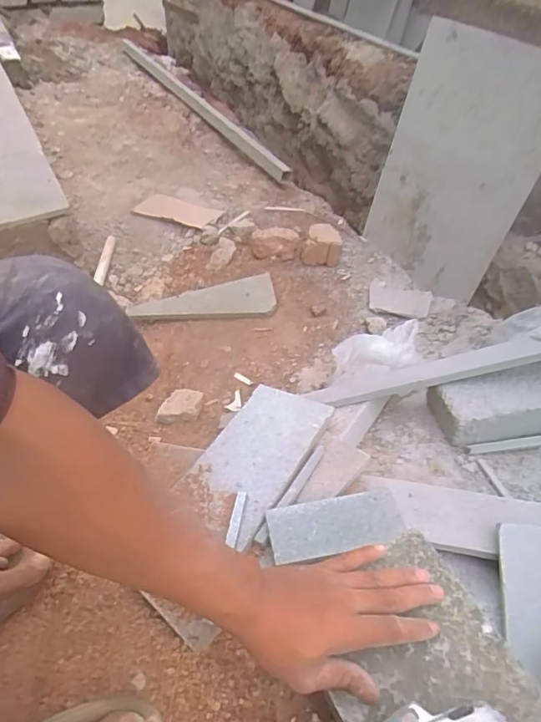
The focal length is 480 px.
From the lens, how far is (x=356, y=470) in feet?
1.987

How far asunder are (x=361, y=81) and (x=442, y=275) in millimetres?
962

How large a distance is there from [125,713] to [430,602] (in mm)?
272

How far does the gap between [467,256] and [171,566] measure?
1.562 metres

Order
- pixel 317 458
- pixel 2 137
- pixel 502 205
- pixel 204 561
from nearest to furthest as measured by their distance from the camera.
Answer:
pixel 204 561 < pixel 317 458 < pixel 2 137 < pixel 502 205

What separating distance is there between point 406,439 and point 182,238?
74.1 centimetres

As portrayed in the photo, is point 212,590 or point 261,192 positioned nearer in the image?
point 212,590

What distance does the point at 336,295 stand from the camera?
1.008m

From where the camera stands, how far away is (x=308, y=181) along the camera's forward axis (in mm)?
2493

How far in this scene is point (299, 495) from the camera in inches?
23.22

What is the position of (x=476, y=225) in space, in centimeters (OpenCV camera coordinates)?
(68.7, -45.3, 159.4)

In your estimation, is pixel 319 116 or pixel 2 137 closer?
pixel 2 137

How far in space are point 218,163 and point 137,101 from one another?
0.687 meters

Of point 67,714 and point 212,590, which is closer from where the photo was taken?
point 212,590

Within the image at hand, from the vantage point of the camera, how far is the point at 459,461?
0.641m

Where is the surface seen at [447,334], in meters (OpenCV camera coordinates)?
(0.331, -0.049, 0.894)

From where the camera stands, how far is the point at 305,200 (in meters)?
1.326

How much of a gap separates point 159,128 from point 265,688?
66.98 inches

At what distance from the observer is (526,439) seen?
0.656 m

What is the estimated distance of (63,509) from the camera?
0.948 ft

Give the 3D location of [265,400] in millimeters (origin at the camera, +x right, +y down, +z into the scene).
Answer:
(-7, 58, 702)

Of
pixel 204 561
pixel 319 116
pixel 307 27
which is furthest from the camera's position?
pixel 307 27

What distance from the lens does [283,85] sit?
250.4 centimetres
